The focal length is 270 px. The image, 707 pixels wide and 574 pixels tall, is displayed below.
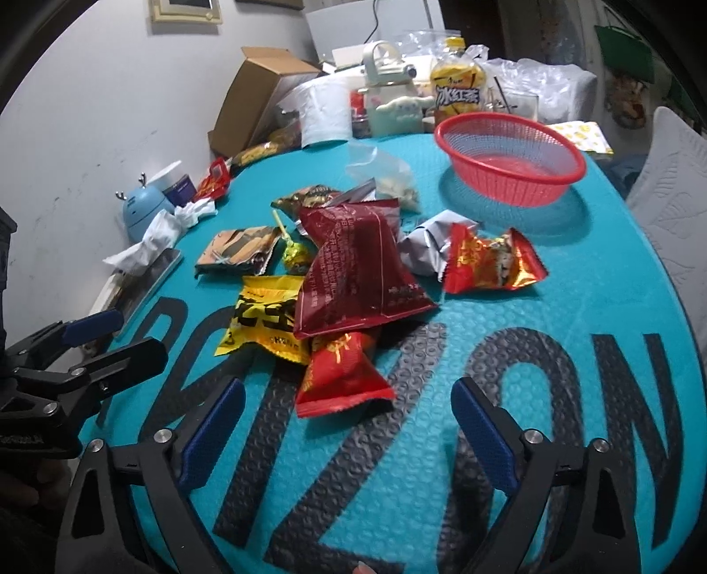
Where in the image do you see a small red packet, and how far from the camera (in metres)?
(340, 380), 0.136 metres

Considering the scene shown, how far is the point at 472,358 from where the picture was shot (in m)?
0.152

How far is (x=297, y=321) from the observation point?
0.144m

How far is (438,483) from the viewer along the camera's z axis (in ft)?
0.365

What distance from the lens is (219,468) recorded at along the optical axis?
13.7 centimetres

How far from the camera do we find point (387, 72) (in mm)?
305

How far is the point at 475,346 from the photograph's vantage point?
0.514ft

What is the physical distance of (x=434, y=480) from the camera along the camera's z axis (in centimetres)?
11.3

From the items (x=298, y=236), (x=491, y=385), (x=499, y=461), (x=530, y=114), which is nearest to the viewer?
(x=499, y=461)

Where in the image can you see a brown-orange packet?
(239,250)

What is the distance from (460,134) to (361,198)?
0.193 m

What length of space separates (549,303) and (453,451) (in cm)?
12.8

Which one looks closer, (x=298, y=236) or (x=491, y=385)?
(x=491, y=385)

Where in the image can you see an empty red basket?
(508, 155)

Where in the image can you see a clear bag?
(385, 172)

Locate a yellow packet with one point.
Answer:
[265,327]

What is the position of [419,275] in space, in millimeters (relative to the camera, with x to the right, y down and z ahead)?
(55, -20, 203)

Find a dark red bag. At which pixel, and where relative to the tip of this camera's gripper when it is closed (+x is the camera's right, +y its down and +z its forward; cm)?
[358,270], offset (0.5, -5.4, 2.4)

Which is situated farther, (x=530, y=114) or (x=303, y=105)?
(x=303, y=105)

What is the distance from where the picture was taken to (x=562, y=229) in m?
0.202

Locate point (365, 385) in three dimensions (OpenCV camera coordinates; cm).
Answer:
(0.9, 4.4, 13.9)

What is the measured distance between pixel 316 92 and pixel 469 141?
0.267 metres

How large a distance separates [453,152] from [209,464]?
0.950ft
